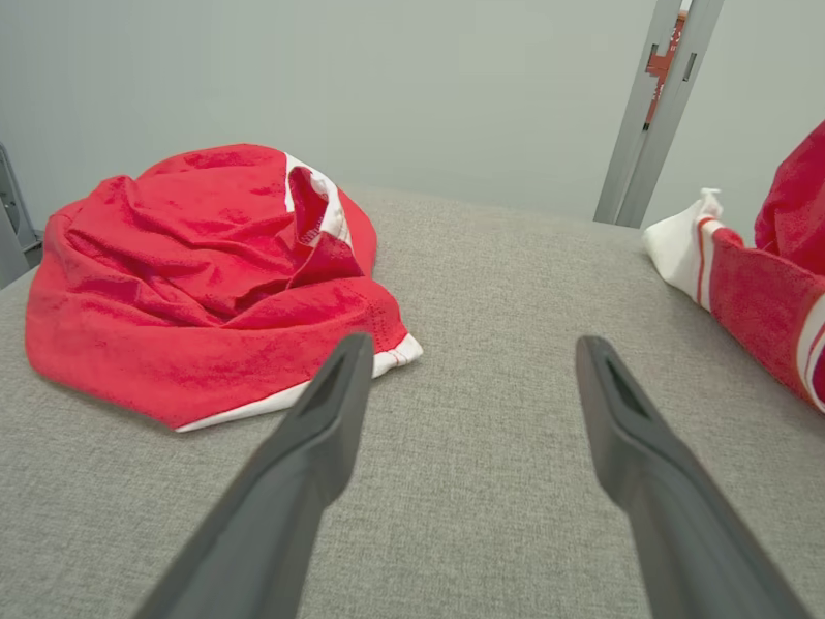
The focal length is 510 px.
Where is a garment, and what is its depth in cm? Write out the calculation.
Location: (204, 287)
Endpoints: (28, 351), (374, 232)
Apparent size = sqrt((374 - 28)^2 + (351 - 232)^2) = 366 px
True size ≈ 20.6 cm
Depth = focal length * true size / apparent size = 510 * 20.6 / 366 = 28.7 cm
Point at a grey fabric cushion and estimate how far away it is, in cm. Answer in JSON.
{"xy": [1, 499], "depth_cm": 18.7}
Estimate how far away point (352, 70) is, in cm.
69.0
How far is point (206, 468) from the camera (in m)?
0.206
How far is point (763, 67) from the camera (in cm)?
64.6
